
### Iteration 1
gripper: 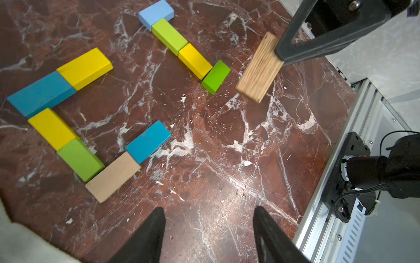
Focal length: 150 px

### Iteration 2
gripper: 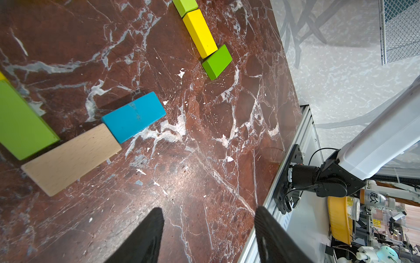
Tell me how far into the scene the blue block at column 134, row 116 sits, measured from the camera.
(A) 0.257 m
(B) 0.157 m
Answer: B
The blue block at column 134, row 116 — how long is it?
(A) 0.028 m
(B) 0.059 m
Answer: B
